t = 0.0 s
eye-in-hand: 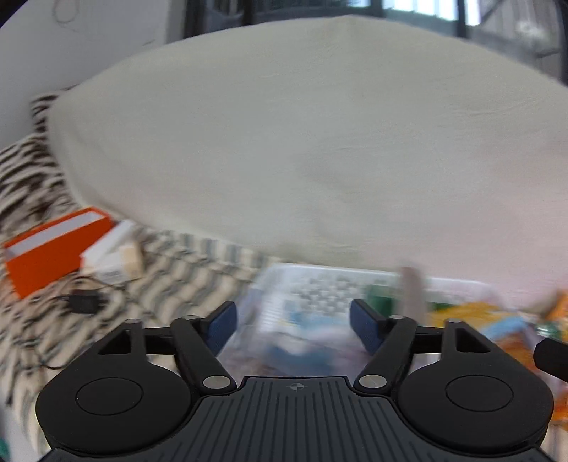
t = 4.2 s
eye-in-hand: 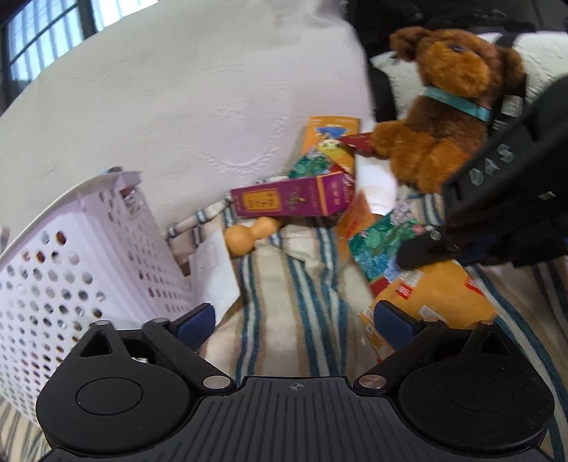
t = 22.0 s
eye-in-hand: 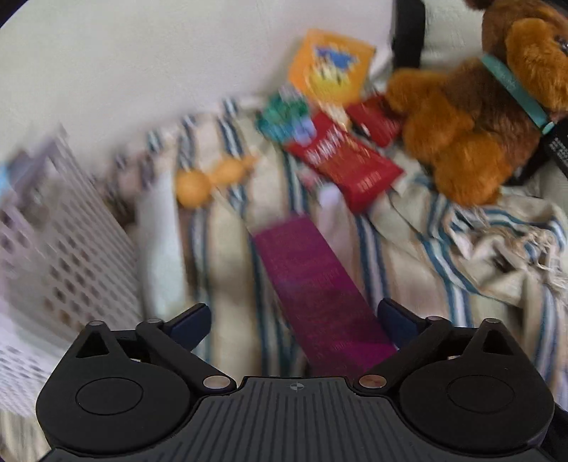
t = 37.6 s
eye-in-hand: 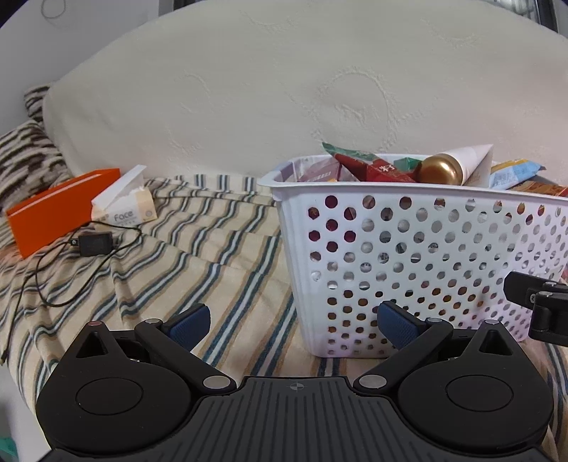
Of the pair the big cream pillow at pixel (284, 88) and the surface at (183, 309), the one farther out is the big cream pillow at pixel (284, 88).
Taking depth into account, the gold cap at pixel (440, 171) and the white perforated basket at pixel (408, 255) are 8.4 centimeters apart.
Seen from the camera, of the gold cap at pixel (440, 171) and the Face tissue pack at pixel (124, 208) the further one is the Face tissue pack.
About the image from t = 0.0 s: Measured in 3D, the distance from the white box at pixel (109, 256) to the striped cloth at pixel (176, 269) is 15.6 centimeters.
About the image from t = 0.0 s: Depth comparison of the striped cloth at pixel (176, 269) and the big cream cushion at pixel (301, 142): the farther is the striped cloth.
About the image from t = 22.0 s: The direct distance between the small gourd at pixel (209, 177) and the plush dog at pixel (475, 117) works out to 25.1 centimeters.
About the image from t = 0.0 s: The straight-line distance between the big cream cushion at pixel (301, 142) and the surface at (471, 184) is 29.6 centimeters.
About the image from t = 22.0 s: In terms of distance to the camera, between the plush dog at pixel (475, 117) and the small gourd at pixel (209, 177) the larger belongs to the small gourd.
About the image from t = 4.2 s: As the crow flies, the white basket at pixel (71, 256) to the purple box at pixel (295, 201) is 23.6 centimeters.
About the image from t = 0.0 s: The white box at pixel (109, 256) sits 45.7 centimeters from the camera.
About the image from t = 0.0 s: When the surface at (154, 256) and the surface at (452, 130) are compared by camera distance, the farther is the surface at (154, 256).
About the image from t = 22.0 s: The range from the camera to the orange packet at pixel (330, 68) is 23.4 centimeters.
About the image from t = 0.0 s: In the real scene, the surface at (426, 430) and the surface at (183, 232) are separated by 62.1 centimeters, point to point.
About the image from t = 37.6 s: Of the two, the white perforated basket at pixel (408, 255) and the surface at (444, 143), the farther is the surface at (444, 143).
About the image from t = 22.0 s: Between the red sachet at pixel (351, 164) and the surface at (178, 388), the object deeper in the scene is the red sachet at pixel (351, 164).
